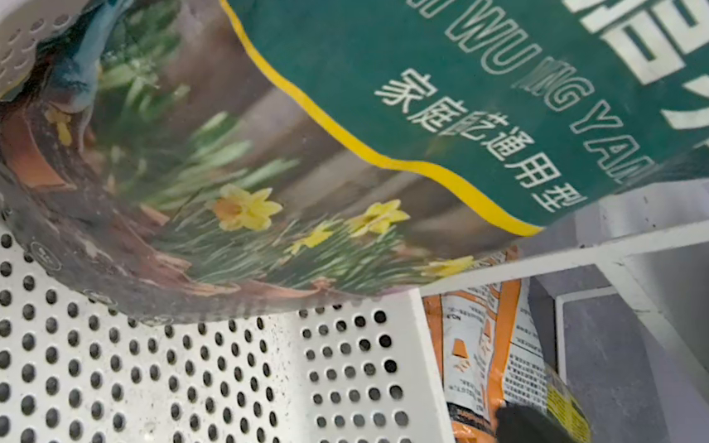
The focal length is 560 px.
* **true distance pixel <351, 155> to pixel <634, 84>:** 6.3 centimeters.
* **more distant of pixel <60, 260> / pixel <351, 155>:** Pixel <60, 260>.
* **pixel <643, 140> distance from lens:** 15.3 centimeters.
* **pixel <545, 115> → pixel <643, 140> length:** 2.5 centimeters.
